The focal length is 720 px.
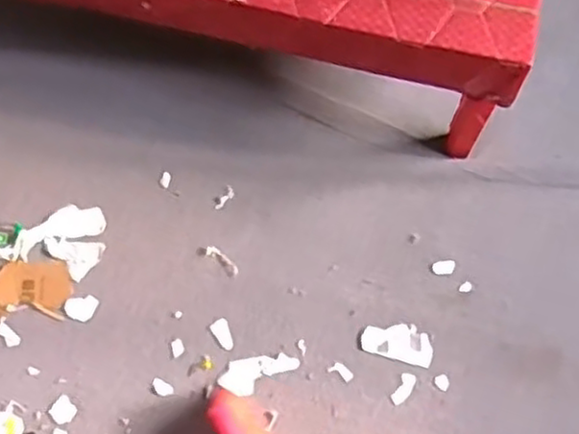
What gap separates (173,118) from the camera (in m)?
1.424

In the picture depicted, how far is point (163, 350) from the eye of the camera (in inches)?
48.18

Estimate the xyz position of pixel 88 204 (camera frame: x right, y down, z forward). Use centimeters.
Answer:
(-37.1, -2.4, 131.7)

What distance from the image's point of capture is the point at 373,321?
1.256 meters

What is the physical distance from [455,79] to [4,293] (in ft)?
2.769

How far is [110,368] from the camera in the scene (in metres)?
1.213

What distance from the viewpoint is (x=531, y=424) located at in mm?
1192

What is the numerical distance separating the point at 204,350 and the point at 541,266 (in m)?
0.621

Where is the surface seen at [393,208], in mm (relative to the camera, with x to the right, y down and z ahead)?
(190, -15, 1327)

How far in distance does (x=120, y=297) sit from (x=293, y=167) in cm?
40.0

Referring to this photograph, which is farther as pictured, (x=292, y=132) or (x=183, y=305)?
(x=292, y=132)

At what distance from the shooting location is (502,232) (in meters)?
1.313

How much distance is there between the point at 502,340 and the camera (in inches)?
48.65

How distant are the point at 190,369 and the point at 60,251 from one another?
0.321 meters

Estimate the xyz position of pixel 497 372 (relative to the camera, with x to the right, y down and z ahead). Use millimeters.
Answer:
(350, 261, 1222)

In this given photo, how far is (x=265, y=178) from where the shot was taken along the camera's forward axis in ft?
4.449

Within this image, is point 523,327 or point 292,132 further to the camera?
point 292,132

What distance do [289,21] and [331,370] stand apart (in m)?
0.579

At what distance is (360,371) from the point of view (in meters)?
1.229

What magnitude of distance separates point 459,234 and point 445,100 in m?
0.255

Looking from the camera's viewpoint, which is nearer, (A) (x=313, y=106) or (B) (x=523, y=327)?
(B) (x=523, y=327)
